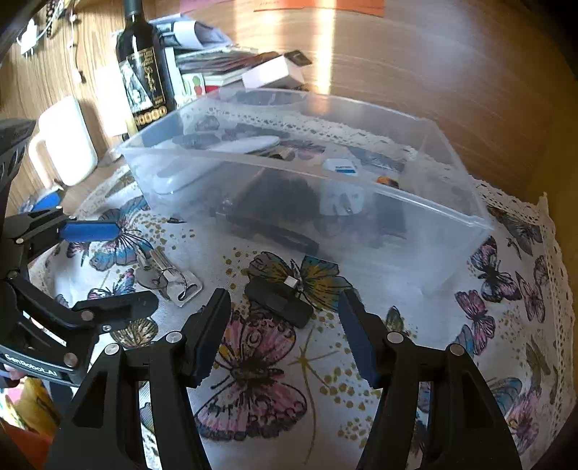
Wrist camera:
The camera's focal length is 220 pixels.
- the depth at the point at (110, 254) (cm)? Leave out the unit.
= 15.4
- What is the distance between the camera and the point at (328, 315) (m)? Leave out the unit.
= 0.128
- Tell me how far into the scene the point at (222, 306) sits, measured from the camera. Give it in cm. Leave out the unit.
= 9.8
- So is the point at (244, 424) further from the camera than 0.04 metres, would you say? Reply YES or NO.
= YES
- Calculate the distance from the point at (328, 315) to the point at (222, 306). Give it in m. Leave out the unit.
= 0.064
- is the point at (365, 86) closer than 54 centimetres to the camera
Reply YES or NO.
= YES
